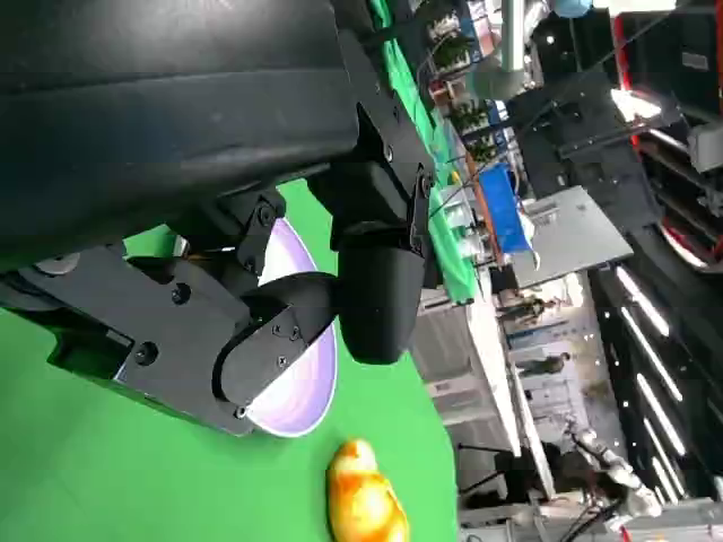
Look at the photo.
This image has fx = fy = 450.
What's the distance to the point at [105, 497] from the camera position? 218 mm
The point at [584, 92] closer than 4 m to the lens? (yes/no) yes
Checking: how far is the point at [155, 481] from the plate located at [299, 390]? 161 mm
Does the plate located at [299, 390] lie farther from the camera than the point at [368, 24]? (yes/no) no
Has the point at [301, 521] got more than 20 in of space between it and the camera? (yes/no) no
